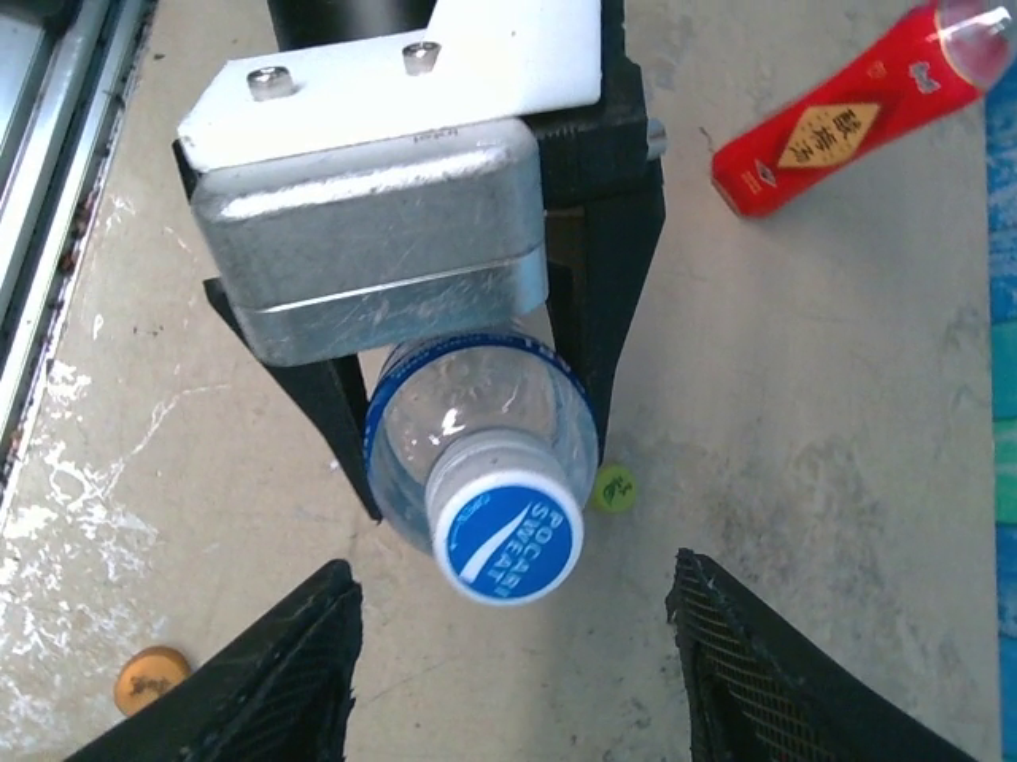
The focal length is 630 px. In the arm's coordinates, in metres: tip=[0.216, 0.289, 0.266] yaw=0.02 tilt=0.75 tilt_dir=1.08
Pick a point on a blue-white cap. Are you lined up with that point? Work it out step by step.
Blue-white cap: pixel (509, 538)
Spot straight below the gripper: (466, 568)
Offset right in the picture ≈ 0.007 m
Offset up in the picture ≈ 0.006 m
Picture right, in the arm's axes = (cos(yaw), sin(yaw)) = (cos(0.02), sin(0.02)) = (1.000, 0.020)
Picture up, in the arm's axes = (-sin(yaw), cos(yaw)) = (-0.020, 1.000)
Move = offset right × picture right + offset up × picture up = 0.007 × (1.000, 0.020) + 0.006 × (-0.020, 1.000) = (0.007, 0.006) m
Goal = tip + move = (0.216, 0.289) + (0.007, 0.006) = (0.223, 0.295) m
Length of the move = √(0.007² + 0.006²) = 0.009 m
Lined up (within 0.02 m)? 0.009 < 0.02, so yes
